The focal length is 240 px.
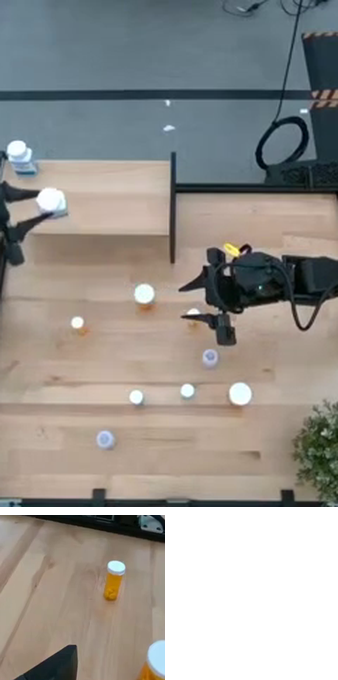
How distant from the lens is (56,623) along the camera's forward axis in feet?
1.114

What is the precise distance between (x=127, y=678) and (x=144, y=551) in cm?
29.3

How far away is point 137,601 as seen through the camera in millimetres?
383

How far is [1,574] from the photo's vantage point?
40.2 cm

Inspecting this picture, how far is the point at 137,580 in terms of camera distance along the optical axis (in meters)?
0.421

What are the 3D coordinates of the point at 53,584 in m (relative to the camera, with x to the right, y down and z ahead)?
(-0.046, -0.020, 0.395)

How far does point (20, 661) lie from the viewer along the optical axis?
0.292 m

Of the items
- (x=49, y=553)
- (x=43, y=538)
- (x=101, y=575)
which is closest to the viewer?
(x=101, y=575)

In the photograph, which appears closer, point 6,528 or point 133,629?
point 133,629

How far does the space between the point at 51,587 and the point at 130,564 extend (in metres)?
0.162

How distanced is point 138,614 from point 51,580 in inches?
5.98

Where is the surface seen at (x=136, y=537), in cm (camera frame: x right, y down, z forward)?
(12.1, -13.3, 52.5)

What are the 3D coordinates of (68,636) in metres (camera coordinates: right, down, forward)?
(-0.019, 0.054, 0.324)

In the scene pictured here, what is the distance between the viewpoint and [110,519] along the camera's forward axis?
1.756ft

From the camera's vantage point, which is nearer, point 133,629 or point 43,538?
point 133,629

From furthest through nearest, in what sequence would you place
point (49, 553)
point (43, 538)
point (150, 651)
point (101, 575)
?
point (43, 538) > point (49, 553) > point (101, 575) > point (150, 651)

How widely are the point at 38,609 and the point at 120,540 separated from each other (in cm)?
25.5

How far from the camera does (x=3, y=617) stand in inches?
13.35

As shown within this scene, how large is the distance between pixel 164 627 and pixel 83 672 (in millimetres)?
144

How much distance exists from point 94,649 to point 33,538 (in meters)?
0.274

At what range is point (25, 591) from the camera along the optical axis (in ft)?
1.244

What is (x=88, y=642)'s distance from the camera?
320 millimetres

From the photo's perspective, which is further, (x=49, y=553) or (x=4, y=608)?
(x=49, y=553)
